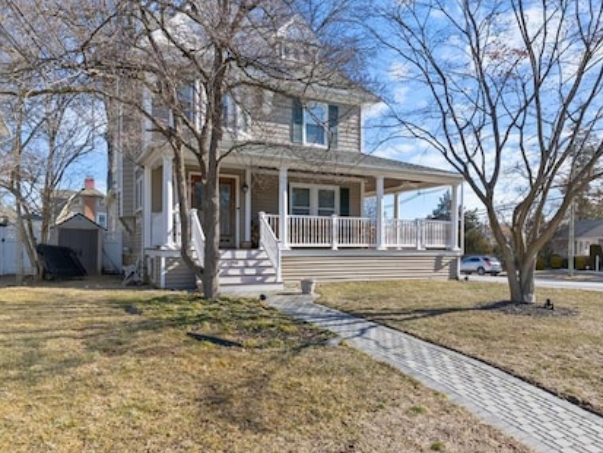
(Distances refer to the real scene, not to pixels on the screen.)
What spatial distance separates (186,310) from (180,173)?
2468 mm

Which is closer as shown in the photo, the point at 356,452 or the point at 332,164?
the point at 356,452

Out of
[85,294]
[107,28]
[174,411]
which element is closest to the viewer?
[174,411]

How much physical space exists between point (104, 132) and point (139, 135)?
3.50 meters

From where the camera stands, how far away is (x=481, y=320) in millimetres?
7686

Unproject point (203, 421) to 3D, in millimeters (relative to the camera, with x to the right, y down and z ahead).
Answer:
(-739, 1485, 3383)

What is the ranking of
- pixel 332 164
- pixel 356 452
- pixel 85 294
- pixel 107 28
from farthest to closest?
pixel 332 164, pixel 85 294, pixel 107 28, pixel 356 452

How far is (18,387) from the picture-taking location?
3.88m

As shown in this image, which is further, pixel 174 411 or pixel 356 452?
pixel 174 411

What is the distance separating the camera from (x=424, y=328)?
7.04 m

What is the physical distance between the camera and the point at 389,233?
47.3 feet

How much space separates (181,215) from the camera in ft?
27.5

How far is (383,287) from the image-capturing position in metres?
12.0

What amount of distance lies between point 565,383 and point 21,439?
4831 mm

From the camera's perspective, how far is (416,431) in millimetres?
3332

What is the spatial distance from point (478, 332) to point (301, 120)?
10.5 m

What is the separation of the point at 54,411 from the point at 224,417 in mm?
1269

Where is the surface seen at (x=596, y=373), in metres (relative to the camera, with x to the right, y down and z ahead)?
(3.31, 1.65, 4.82)

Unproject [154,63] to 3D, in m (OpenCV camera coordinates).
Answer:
(-2.09, -2.31, 6.71)

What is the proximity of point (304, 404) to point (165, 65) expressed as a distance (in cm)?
533

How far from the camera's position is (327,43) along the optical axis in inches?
292

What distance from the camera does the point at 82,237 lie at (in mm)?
19374

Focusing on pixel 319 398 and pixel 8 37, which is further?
pixel 8 37
